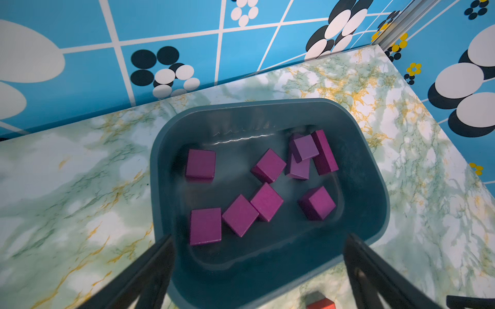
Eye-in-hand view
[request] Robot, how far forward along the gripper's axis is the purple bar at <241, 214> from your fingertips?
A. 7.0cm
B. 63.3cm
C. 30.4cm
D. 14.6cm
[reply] A
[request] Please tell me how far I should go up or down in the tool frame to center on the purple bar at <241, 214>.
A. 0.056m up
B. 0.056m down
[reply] B
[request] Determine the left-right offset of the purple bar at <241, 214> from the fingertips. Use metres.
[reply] 0.015m left
